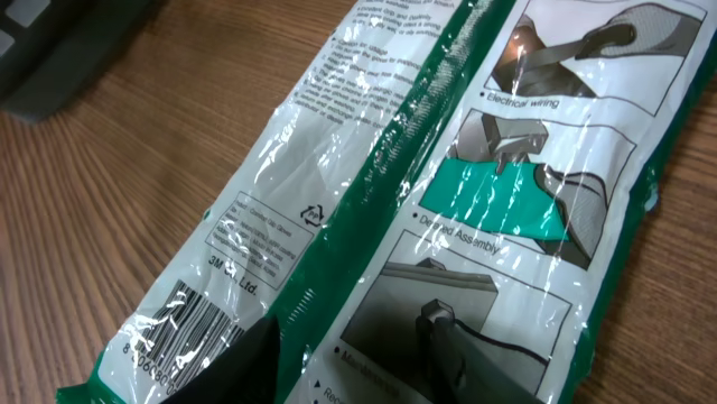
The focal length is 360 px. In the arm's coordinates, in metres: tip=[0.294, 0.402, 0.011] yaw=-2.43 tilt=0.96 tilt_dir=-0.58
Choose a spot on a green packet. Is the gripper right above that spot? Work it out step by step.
Green packet: at (424, 214)
Going straight down, the gripper lands at: (368, 339)
Offset right in the image ≈ 0.019 m
Offset up in the image ≈ 0.035 m
Image right, in the arm's axes = (cos(yaw), sin(yaw)) = (cos(-2.43), sin(-2.43)) = (-0.757, -0.653)
Image up, in the arm's axes = (-sin(yaw), cos(yaw)) = (0.653, -0.757)
Move = offset right × image right + offset up × image up = 0.019 × (-0.757, -0.653) + 0.035 × (0.653, -0.757) = (0.008, -0.039) m
Goal = tip + move = (0.294, 0.402) + (0.008, -0.039) = (0.302, 0.363) m
Distance to move = √(0.008² + (-0.039)²) = 0.040 m
Lined up (within 0.02 m)? 0.040 ≥ 0.02, so no
